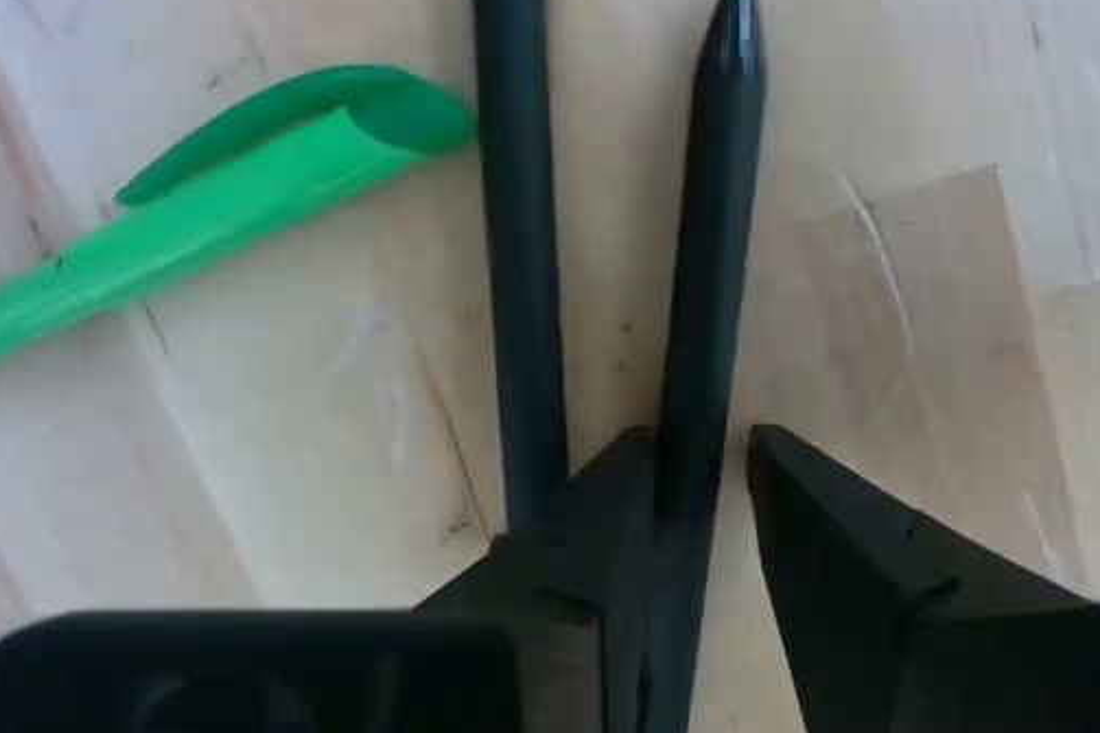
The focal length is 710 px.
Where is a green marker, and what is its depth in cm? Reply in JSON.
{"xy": [195, 193], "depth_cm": 10.4}
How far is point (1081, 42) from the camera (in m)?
0.10
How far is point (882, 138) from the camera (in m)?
0.10
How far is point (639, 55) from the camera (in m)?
0.10
